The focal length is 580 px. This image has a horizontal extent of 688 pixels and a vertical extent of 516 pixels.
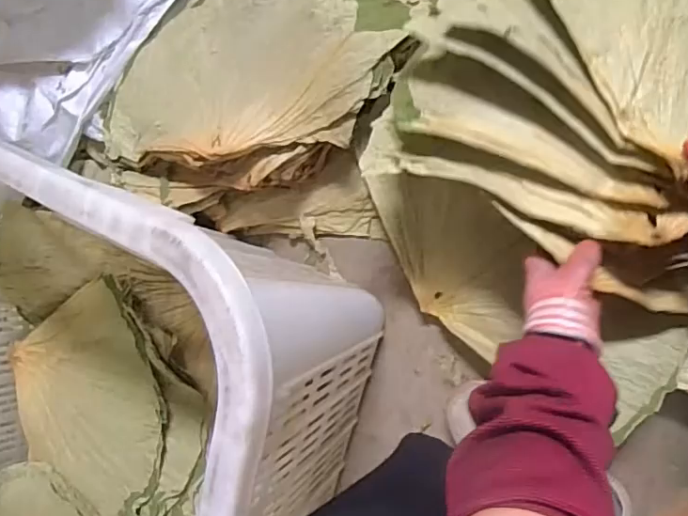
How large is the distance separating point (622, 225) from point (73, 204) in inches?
17.02

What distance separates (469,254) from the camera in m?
0.62

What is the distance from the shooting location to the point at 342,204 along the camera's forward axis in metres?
0.70

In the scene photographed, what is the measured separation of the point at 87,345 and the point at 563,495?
56.0 cm

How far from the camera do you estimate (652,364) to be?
1.667 feet

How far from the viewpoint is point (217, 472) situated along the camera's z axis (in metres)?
0.32

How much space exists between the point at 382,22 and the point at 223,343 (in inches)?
17.31

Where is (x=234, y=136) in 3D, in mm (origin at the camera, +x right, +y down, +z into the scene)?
(-131, -138, 654)

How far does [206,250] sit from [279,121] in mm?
365

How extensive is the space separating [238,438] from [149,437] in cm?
34.3

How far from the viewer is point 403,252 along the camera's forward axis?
65.0cm

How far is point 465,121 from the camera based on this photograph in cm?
50.0

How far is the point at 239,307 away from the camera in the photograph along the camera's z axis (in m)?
0.31

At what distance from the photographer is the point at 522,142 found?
48.6 centimetres

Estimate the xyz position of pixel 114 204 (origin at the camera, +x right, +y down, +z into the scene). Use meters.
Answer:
(-0.148, -0.034, 0.349)

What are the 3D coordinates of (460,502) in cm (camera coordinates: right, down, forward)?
(7.0, 15.8, 34.7)

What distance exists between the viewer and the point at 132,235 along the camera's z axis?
0.34 metres
